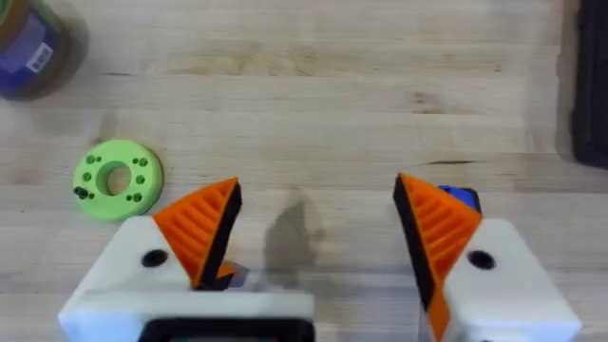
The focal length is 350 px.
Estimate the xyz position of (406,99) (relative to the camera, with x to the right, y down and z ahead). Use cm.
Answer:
(11.6, -7.9, 41.3)

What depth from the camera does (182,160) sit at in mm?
396

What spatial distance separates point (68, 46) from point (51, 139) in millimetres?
118

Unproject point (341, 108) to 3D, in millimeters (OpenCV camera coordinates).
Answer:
(39, -68, 411)

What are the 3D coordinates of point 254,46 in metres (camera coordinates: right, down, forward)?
(-0.067, -0.148, 0.428)

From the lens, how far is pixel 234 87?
41.6cm

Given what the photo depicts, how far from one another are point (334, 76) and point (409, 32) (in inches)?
4.40

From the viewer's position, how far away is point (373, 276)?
0.369m

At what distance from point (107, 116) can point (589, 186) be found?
0.559 m

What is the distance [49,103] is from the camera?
0.411 metres

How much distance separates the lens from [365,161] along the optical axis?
0.396 meters

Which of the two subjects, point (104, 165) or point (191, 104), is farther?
point (191, 104)

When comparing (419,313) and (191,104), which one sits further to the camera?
(191,104)

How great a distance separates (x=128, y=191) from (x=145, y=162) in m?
0.036

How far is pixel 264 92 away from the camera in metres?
0.414

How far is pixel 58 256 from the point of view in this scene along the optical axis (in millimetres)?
371

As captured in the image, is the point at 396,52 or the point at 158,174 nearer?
the point at 158,174

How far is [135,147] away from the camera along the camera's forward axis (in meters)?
0.378

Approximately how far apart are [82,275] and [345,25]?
414 mm

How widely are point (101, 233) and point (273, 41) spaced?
29.6 cm

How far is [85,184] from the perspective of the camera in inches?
14.52
